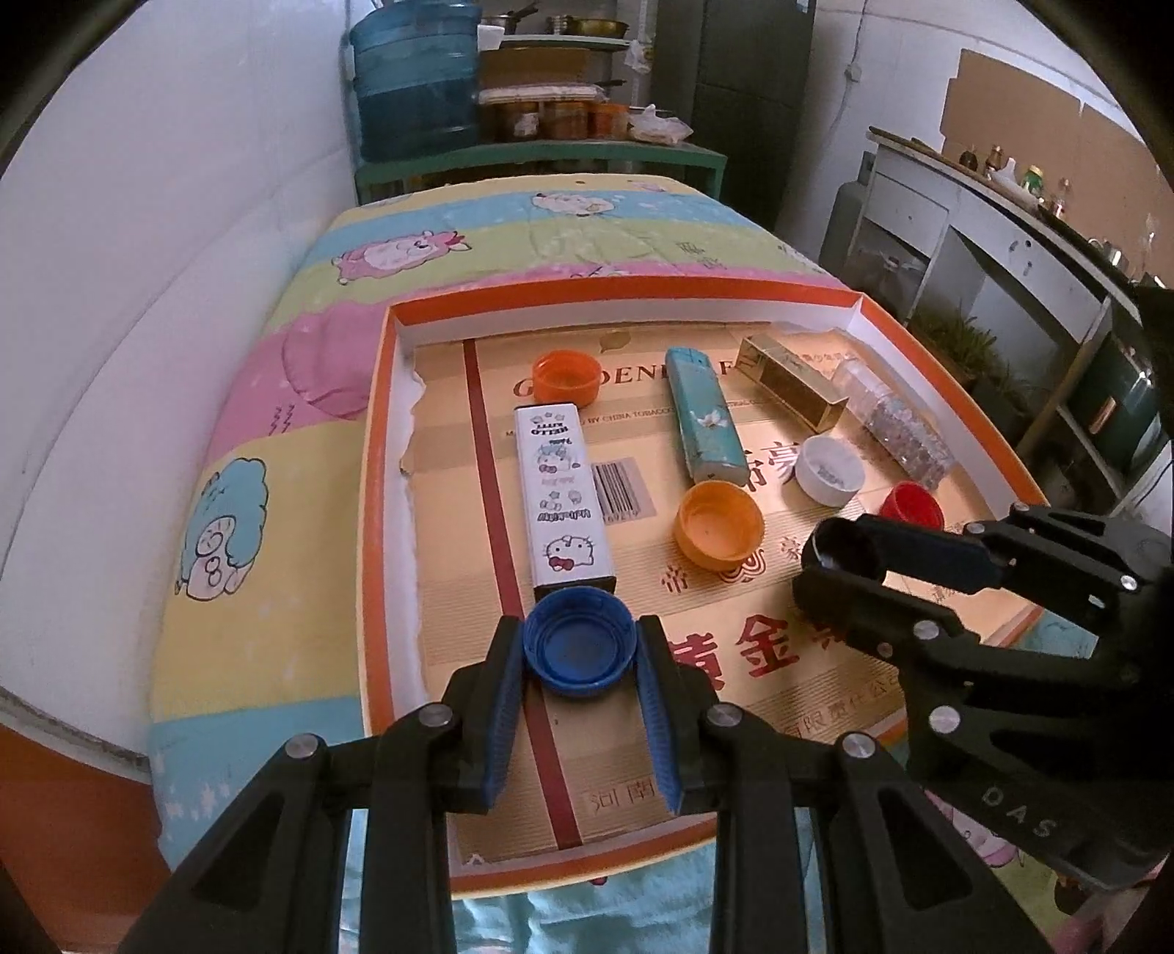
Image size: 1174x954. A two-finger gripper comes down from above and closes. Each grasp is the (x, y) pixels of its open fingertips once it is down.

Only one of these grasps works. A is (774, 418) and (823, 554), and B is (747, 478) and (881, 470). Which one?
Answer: B

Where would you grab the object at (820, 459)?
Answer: [[772, 483], [870, 476]]

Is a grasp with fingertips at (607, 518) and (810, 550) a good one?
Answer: No

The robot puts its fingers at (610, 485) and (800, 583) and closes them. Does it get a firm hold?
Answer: No

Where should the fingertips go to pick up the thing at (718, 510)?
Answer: [[655, 591], [755, 487]]

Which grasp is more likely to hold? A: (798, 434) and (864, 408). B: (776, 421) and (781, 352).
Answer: B

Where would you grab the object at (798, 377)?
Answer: [[729, 343], [846, 446]]

